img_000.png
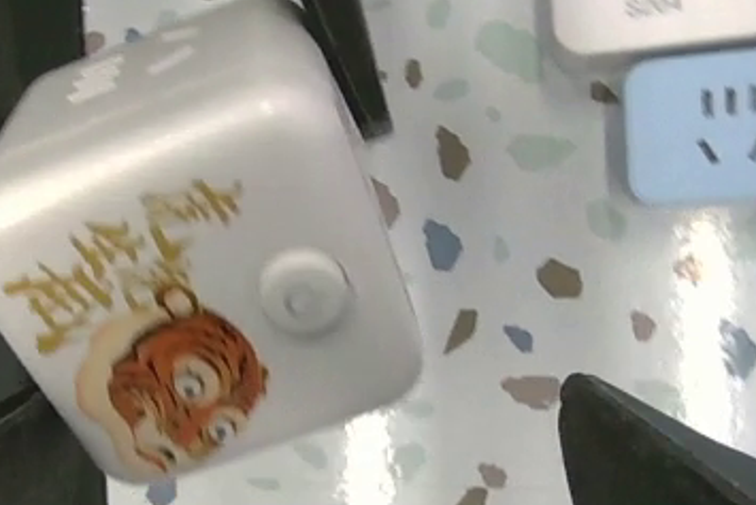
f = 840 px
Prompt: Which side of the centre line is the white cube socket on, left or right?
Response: left

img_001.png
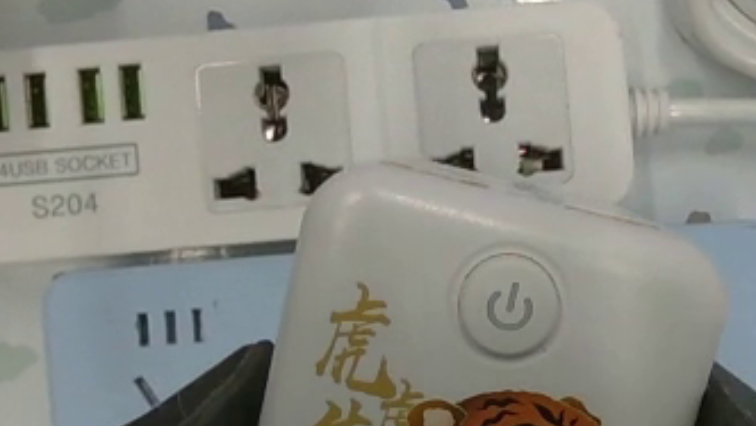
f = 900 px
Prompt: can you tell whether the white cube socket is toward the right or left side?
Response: right

